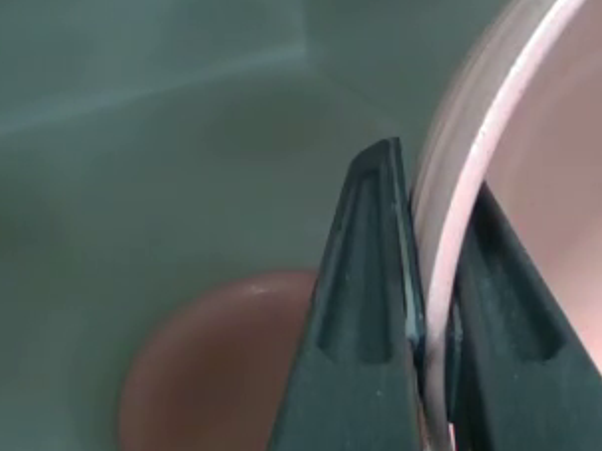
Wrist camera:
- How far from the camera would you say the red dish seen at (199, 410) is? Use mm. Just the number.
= 335
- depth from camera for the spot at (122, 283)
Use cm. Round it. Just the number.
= 43
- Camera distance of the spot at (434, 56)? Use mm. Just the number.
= 498
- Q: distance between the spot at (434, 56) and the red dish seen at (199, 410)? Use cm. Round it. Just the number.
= 32
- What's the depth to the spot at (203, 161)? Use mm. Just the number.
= 537
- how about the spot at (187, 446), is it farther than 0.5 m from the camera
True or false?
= false
